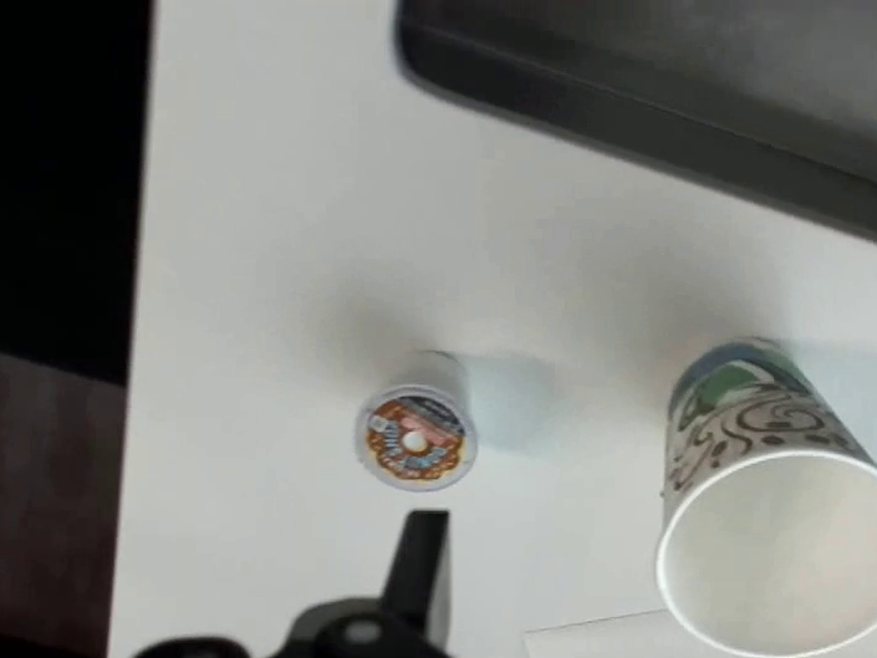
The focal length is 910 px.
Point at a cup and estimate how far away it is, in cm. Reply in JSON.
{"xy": [789, 564], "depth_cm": 31.4}
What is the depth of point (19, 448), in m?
1.586
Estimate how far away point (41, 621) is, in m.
1.797
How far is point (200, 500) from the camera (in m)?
0.449
